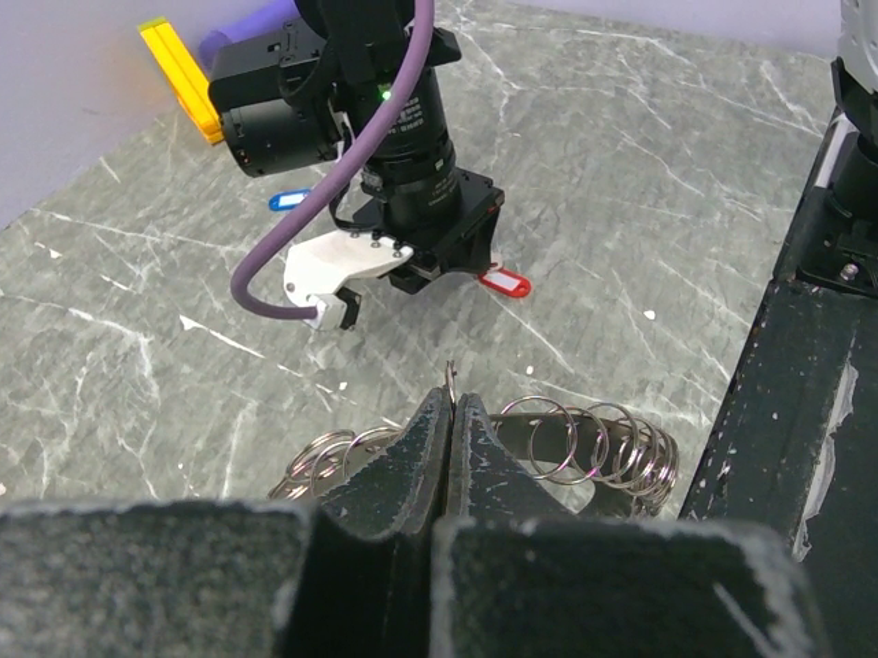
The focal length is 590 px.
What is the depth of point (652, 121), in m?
0.612
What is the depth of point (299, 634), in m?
0.035
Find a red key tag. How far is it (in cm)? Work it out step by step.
Position in the image: (502, 280)
Endpoints: (488, 272), (528, 293)
Span in the image = √((528 - 488)² + (293 - 272)²) = 45 px
True span ≈ 3.8 cm
Distance from the camera = focal length · true span / span in the image = 590 · 3.8 / 45 = 49.8 cm
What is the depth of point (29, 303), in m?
0.541
